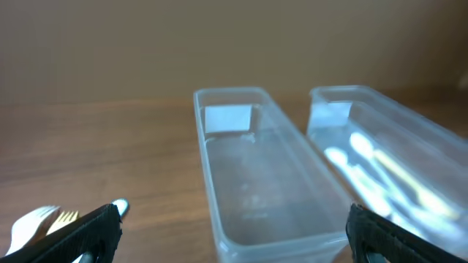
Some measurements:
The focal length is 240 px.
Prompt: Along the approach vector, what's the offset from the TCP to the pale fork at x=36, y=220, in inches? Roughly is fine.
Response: About 5 inches.

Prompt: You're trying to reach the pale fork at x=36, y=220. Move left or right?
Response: Left.

